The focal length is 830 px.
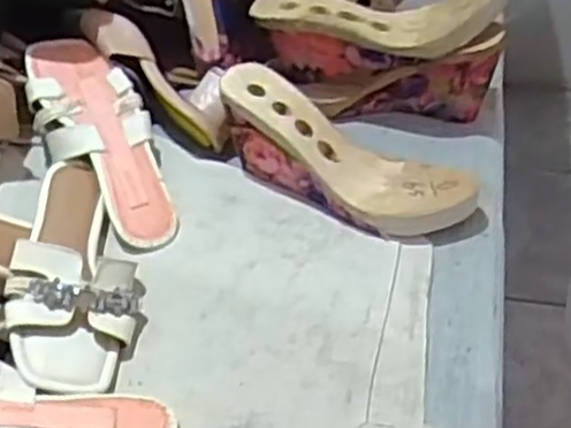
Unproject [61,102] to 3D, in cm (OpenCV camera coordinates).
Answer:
(-20.7, -10.2, 78.0)

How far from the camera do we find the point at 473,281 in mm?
684

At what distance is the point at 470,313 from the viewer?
0.662m

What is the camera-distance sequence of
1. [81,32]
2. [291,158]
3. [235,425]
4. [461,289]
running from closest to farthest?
[235,425] < [461,289] < [291,158] < [81,32]

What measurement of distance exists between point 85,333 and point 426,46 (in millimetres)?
399

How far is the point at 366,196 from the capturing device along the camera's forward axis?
0.727 metres

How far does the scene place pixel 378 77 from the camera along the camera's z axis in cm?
82.0

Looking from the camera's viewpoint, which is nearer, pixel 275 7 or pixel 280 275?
pixel 280 275

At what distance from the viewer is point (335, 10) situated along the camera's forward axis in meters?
0.811

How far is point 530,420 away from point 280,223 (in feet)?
2.845

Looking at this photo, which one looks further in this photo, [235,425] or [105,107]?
[105,107]

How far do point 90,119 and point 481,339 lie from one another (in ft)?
1.309

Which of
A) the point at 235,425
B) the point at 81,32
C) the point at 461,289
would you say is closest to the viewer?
the point at 235,425

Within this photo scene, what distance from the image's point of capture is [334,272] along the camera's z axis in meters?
0.710

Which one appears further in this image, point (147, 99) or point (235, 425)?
point (147, 99)

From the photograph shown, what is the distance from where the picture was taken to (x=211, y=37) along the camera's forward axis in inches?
32.00

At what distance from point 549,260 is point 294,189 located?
103.4 centimetres

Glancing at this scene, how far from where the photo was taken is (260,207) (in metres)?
0.760

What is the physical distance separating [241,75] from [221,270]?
185mm

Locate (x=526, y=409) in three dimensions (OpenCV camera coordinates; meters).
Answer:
(0.420, 0.339, 1.431)

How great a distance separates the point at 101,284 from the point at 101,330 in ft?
0.131

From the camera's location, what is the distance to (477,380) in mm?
615

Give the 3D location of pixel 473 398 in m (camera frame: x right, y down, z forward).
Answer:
(0.138, 0.135, 0.604)
